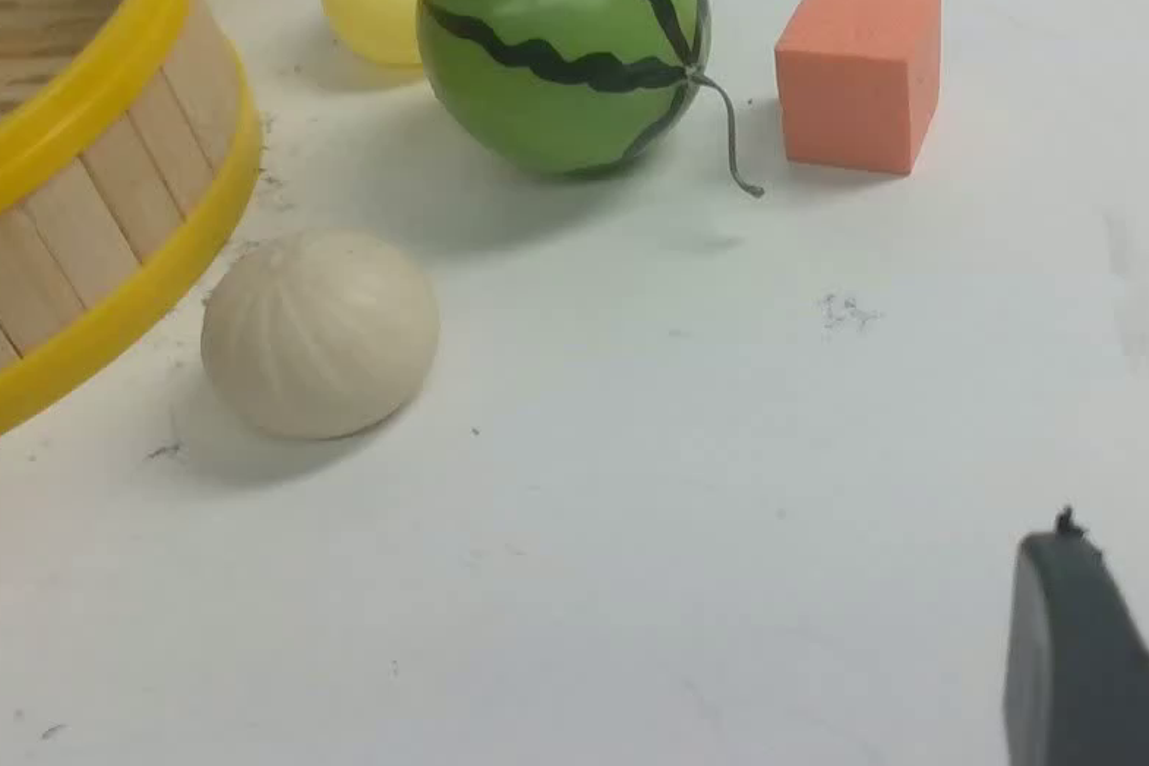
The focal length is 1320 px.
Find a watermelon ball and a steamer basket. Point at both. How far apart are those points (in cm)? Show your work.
Watermelon ball: at (562, 9), depth ≈ 31.8 cm
Steamer basket: at (68, 188), depth ≈ 31.7 cm
Gap in the image plane ≈ 12.5 cm
Depth gap = 31.8 - 31.7 = 0.1 cm
Total distance = √(gap in the image plane² + depth gap²) = √(12.5² + 0.1²) = 12.5 cm
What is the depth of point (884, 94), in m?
0.333
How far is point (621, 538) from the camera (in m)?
0.282
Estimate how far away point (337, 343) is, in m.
0.294
